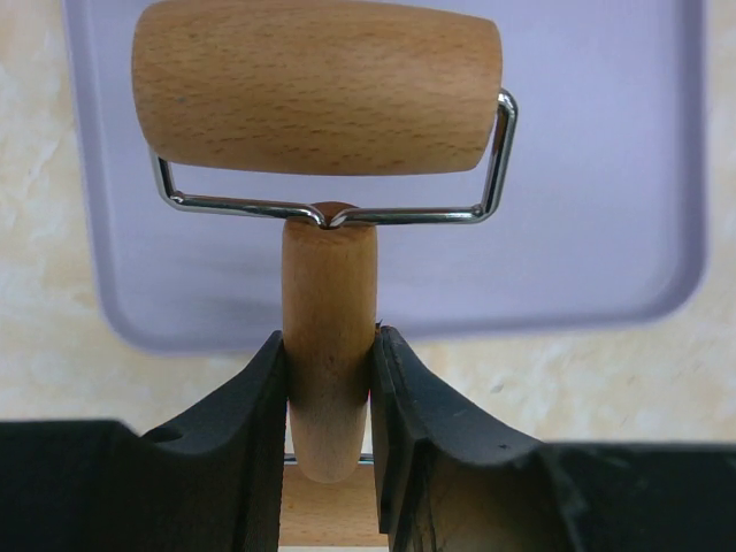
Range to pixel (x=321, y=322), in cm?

Depth: 11.7 cm.

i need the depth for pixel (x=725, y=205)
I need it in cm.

Pixel (x=725, y=205) sits about 26.1 cm away.

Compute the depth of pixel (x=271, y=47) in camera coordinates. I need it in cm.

7.8 cm from the camera.

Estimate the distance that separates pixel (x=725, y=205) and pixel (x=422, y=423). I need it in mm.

Close to 253 mm.

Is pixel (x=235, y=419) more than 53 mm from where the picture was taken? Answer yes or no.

Yes.

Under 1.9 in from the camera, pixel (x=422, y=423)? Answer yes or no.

No.

